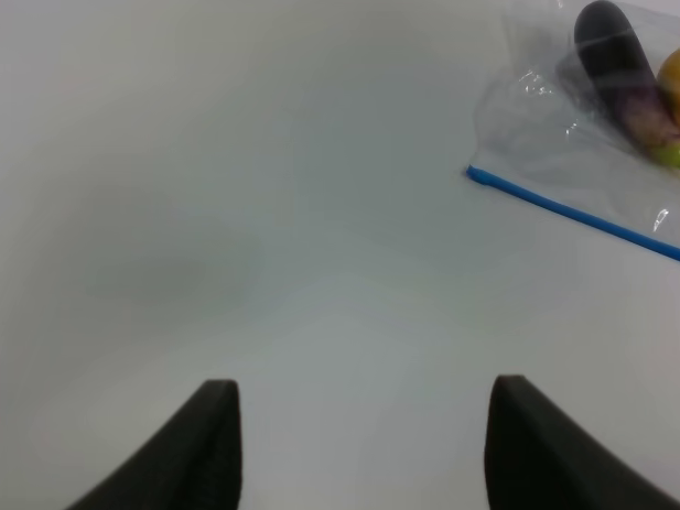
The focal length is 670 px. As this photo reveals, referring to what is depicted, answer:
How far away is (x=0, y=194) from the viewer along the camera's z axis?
41.2 cm

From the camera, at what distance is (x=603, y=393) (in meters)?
0.382

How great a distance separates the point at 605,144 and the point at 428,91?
0.462 ft

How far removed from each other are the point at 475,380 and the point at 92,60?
0.353m

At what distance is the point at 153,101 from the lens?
476 millimetres

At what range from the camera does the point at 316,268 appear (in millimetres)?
408

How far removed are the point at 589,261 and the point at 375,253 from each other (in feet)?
0.467

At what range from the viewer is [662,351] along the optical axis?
40.4cm

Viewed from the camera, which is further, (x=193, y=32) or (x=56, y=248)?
(x=193, y=32)

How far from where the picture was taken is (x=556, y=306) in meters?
0.413

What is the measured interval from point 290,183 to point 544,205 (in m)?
0.175

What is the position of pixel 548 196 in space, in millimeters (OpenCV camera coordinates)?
(146, -41, 468)

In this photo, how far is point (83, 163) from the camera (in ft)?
1.423

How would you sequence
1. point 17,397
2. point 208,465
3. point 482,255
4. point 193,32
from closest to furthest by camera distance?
point 208,465, point 17,397, point 482,255, point 193,32

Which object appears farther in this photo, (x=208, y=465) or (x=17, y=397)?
(x=17, y=397)

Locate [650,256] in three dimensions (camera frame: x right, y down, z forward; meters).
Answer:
(0.208, 0.001, 0.448)

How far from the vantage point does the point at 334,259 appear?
41.3 cm

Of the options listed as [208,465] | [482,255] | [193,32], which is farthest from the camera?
[193,32]

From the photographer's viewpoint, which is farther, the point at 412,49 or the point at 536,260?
the point at 412,49

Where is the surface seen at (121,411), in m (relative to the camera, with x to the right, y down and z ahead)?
(-0.111, 0.080, 0.345)

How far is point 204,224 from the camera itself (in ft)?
1.368

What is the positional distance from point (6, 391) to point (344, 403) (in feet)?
0.567

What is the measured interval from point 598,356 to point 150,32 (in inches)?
15.68
